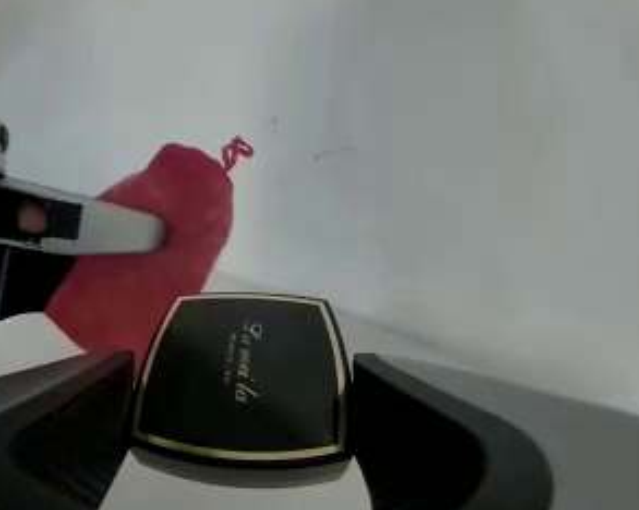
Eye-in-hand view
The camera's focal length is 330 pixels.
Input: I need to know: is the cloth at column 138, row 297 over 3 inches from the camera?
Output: Yep
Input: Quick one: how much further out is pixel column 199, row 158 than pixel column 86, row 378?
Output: 5.0 inches
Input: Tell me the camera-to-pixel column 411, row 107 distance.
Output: 11.3 inches
